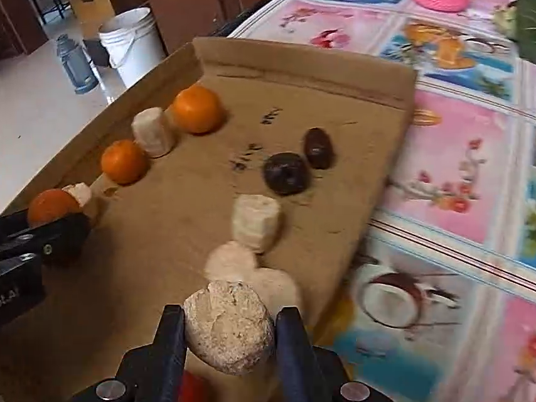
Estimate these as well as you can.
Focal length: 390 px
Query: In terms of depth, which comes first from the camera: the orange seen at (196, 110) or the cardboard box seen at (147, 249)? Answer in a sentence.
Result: Comparing the orange seen at (196, 110) with the cardboard box seen at (147, 249), the nearer to the camera is the cardboard box.
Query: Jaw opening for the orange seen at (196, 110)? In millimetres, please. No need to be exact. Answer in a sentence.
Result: For the orange seen at (196, 110), the width is 35 mm.
